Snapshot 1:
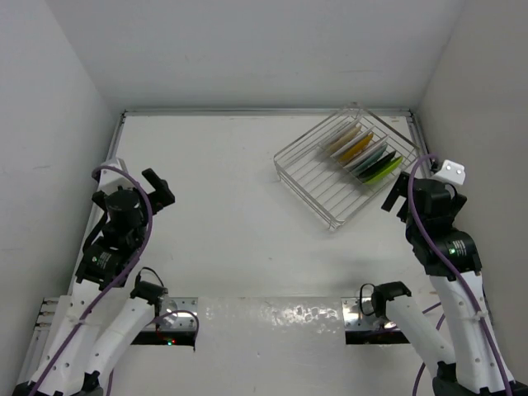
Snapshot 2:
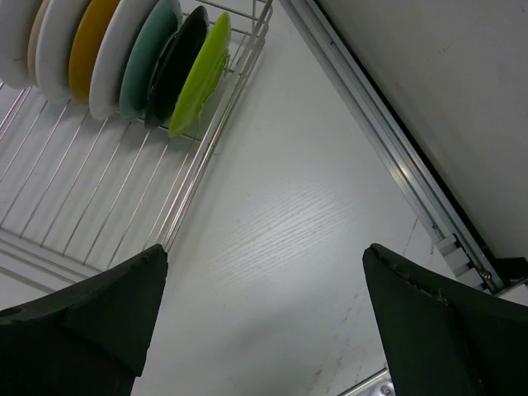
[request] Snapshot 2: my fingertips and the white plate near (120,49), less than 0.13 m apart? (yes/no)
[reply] no
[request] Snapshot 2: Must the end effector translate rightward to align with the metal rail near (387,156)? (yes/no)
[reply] yes
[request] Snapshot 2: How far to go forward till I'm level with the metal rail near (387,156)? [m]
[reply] 0.257 m
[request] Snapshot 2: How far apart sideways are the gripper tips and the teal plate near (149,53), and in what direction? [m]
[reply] left: 0.113 m
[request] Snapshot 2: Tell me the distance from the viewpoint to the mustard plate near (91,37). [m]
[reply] 0.316 m
